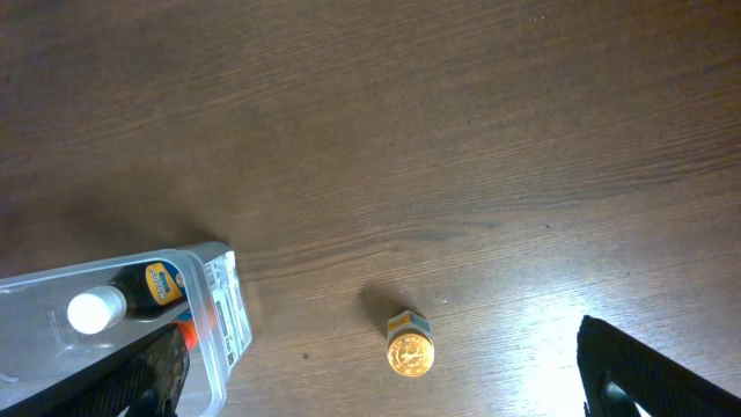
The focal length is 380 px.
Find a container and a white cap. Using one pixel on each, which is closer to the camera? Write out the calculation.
Container: pixel (48, 351), depth: about 39.0 cm
White cap: pixel (96, 308), depth: about 25.6 cm
Compare the depths: 25.6 < 39.0
Answer: white cap
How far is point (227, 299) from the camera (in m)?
0.33
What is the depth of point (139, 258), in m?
0.28
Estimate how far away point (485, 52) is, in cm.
33.7
